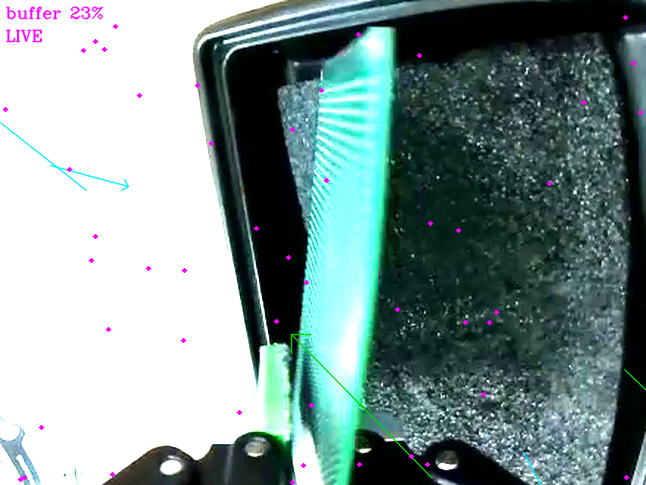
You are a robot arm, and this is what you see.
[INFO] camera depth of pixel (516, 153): 12.3 cm
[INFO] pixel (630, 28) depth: 9.6 cm
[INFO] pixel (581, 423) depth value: 13.2 cm
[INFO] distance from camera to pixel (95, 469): 45.7 cm
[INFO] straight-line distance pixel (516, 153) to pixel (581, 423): 7.7 cm
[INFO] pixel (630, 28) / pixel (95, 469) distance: 53.4 cm
